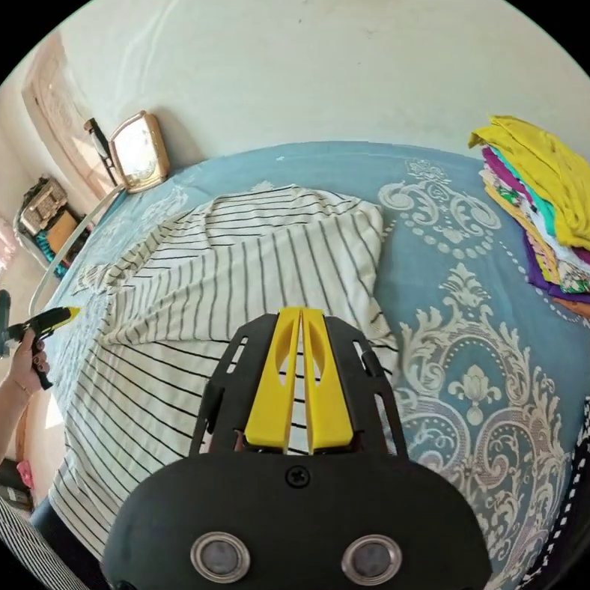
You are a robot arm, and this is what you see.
Prompt: From this vantage point, how far off is the spot at (430, 180), in inches?
Response: approx. 19.4 inches

Prompt: Is the distance from the camera to the spot at (412, 198) greater than the distance to the spot at (459, 221)?
Response: yep

Prompt: How much extra depth does the spot at (399, 202) have over the spot at (336, 284), in inches?
Response: approx. 4.6 inches

Prompt: Distance of the spot at (210, 298) from the lens, in inches?
Response: approx. 14.8 inches

Prompt: What's the as-the-crow-flies distance from the spot at (336, 284) to the spot at (430, 180), in inches?
Response: approx. 19.1 inches

